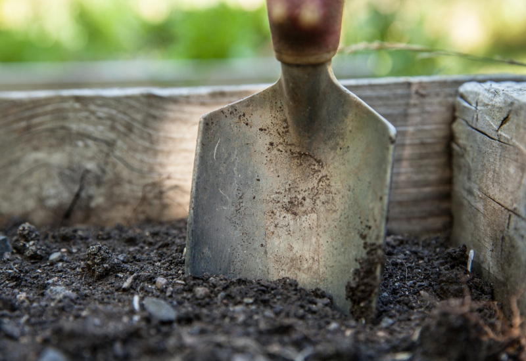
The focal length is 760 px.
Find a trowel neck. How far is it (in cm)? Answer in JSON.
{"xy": [305, 95], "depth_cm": 32.4}
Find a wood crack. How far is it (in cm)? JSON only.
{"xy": [75, 198], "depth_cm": 40.8}
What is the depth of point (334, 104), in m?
0.33
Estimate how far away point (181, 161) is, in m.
0.41
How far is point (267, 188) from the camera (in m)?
0.34
